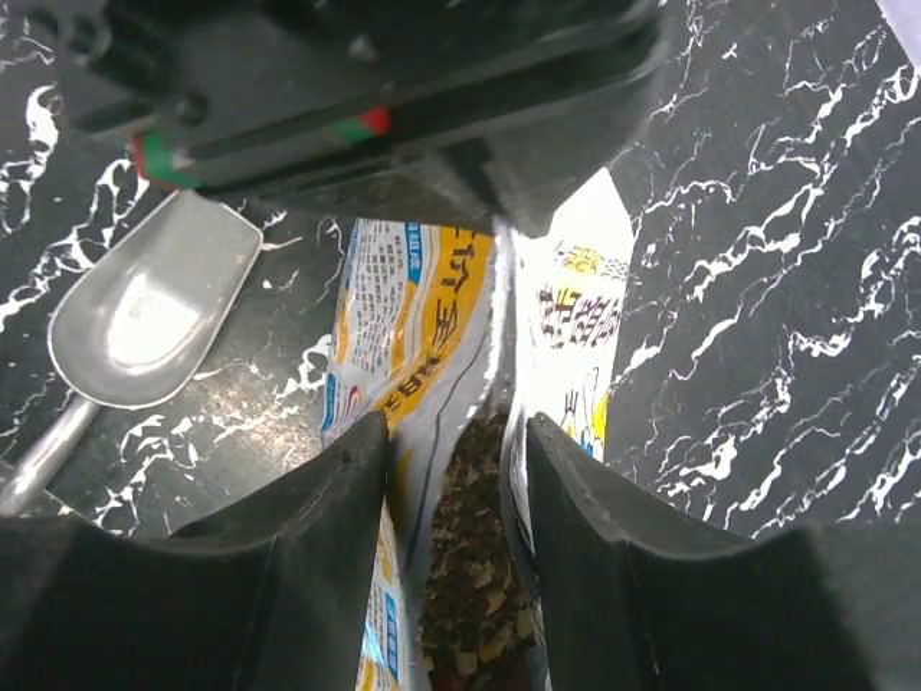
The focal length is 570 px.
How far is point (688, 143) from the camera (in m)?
0.437
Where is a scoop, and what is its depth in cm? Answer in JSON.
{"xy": [135, 324], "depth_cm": 35.6}
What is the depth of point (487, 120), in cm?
6.1
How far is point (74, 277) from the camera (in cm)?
35.1
